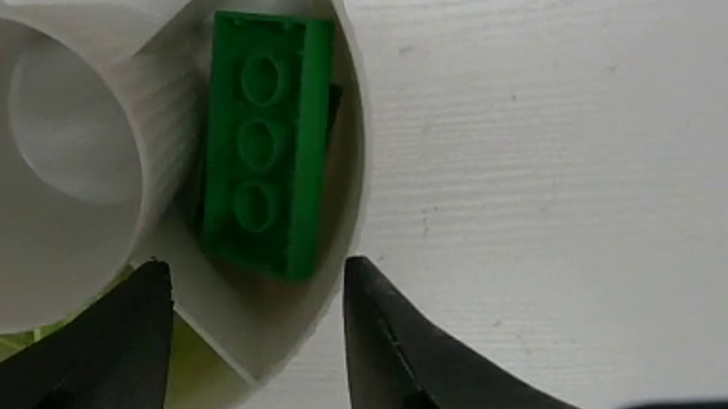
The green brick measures 0.029 m across.
